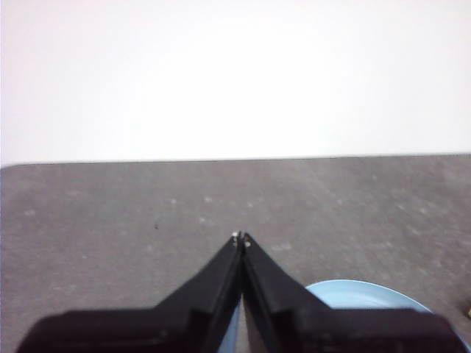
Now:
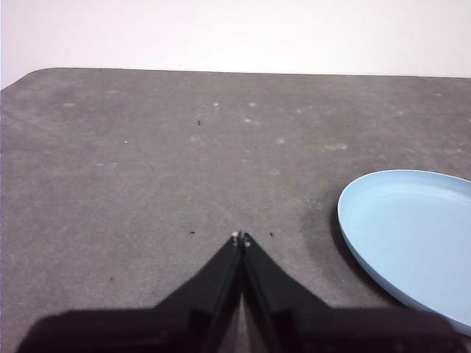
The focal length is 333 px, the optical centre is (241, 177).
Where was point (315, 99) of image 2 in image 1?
[265, 190]
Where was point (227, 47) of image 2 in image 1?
[185, 139]
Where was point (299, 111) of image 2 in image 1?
[251, 205]
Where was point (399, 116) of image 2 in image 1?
[338, 206]
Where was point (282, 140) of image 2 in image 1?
hidden
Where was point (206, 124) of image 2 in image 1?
[163, 228]
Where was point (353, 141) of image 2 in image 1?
[297, 239]
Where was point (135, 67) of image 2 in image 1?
[97, 160]
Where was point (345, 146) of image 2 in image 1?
[289, 246]
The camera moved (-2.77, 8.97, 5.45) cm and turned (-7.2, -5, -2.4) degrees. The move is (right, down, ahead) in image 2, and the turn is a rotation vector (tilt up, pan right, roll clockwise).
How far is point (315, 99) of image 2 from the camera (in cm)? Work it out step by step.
In image 1: (265, 190)
Lens distortion: small
Corrected for the turn = (265, 190) rotated by (7.2, 5, 2.4) degrees = (295, 150)
Parallax in y = 150 − 99 = 51 px
Pixels from centre = 150 − 177 = -27 px
Depth = (focal length × move down − pixels from centre × move ahead) / parallax = (333 × 8.97 − (-27) × 5.45) / 51 = (2987.01 − (-147.15)) / 51 = 3134.16 / 51 = 61.5 cm
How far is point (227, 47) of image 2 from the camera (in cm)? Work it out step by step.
In image 1: (185, 139)
Lens distortion: small
Corrected for the turn = (185, 139) rotated by (7.2, 5, 2.4) degrees = (216, 95)
Parallax in y = 95 − 47 = 48 px
Pixels from centre = 95 − 177 = -82 px
Depth = (focal length × move down − pixels from centre × move ahead) / parallax = (333 × 8.97 − (-82) × 5.45) / 48 = (2987.01 − (-446.9)) / 48 = 3433.91 / 48 = 71.5 cm
